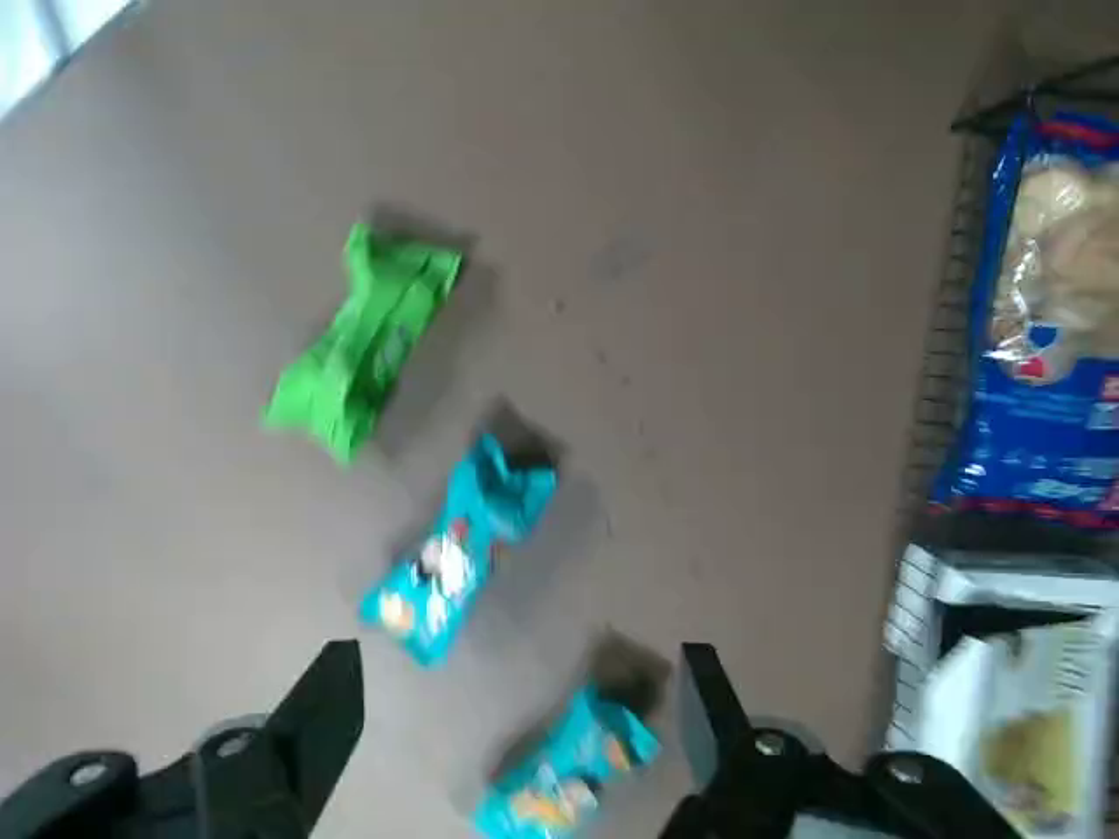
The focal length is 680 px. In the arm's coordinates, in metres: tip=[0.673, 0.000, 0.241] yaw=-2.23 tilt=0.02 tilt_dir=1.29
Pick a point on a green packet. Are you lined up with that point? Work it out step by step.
Green packet: at (333, 394)
Spot straight below the gripper: (557, 466)
Error right in the image ≈ -0.115 m
Error up in the image ≈ 0.046 m
Image right, in the arm's axes = (cos(yaw), sin(yaw)) = (cos(-2.23), sin(-2.23)) = (-0.612, -0.790)
Image up, in the arm's axes = (-sin(yaw), cos(yaw)) = (0.790, -0.612)
Move = error right * image right + error up * image up = -0.115 * (-0.612, -0.790) + 0.046 * (0.790, -0.612) = (0.107, 0.063) m
New position = tip + move = (0.673, 0.000) + (0.107, 0.063) = (0.780, 0.063) m
Distance to move = sqrt(0.107^2 + 0.063^2) = 0.124 m
Lined up (within 0.02 m)? 0.124 >= 0.02, so no
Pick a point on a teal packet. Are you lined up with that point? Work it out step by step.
Teal packet: at (600, 741)
Spot straight below the gripper: (557, 466)
Error right in the image ≈ 0.024 m
Error up in the image ≈ -0.151 m
Image right, in the arm's axes = (cos(yaw), sin(yaw)) = (cos(-2.23), sin(-2.23)) = (-0.612, -0.790)
Image up, in the arm's axes = (-sin(yaw), cos(yaw)) = (0.790, -0.612)
Move = error right * image right + error up * image up = 0.024 * (-0.612, -0.790) + (-0.151) * (0.790, -0.612) = (-0.134, 0.073) m
New position = tip + move = (0.673, 0.000) + (-0.134, 0.073) = (0.539, 0.073) m
Distance to move = sqrt((-0.134)^2 + 0.073^2) = 0.153 m
Lined up (within 0.02 m)? 0.153 >= 0.02, so no
